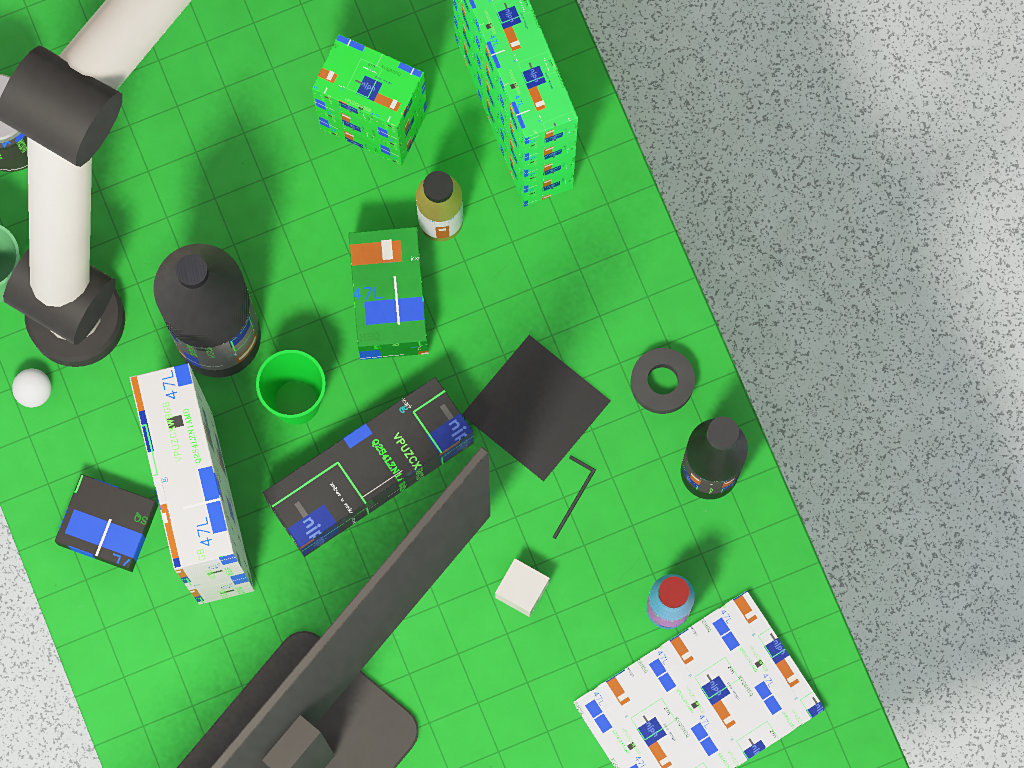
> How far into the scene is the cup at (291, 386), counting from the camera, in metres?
3.55 metres
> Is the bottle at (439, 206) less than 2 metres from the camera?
no
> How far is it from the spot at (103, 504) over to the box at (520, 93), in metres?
0.61 metres
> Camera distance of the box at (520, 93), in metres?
3.32 metres
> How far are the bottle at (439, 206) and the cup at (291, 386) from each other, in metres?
0.25 metres
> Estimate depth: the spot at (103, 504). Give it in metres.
3.50 metres
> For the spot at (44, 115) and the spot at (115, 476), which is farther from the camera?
the spot at (115, 476)
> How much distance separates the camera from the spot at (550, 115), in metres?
3.32 metres
